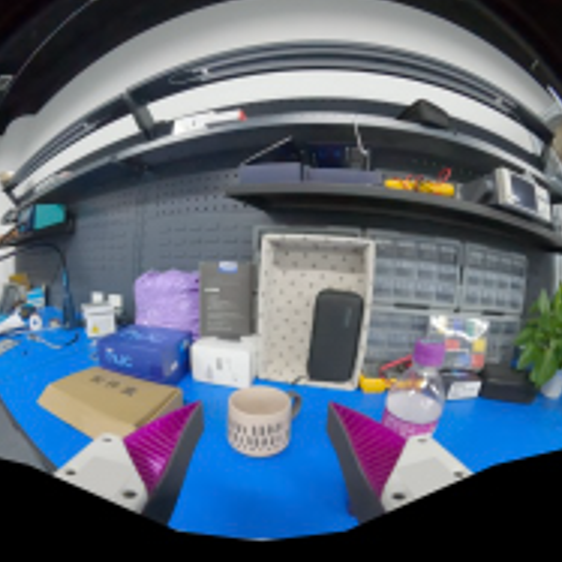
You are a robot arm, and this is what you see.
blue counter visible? Yes
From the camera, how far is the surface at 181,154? 81.8 centimeters
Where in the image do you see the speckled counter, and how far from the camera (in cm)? I can't answer that: there isn't a speckled counter in the photo.
